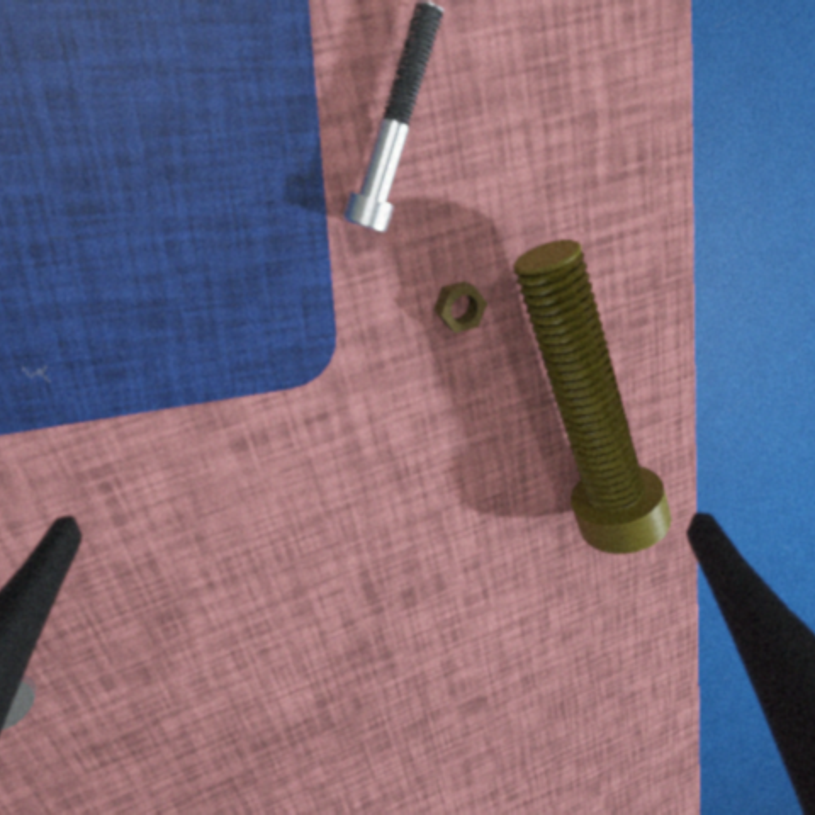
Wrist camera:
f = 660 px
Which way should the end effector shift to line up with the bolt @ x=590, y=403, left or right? right
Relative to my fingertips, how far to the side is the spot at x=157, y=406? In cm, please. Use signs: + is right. -6
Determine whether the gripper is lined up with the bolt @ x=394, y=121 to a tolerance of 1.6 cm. nope
